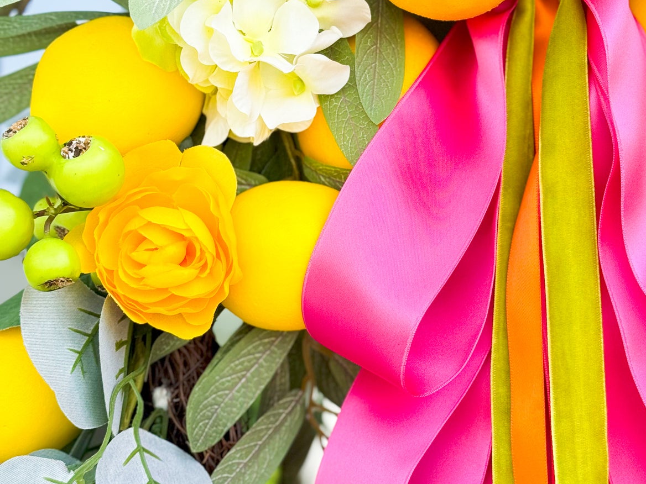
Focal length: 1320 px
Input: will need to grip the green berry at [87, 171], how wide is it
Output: 0.022 m.
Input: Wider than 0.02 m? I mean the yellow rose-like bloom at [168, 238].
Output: Yep.
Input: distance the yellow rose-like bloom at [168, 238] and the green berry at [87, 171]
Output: 0.034 m.
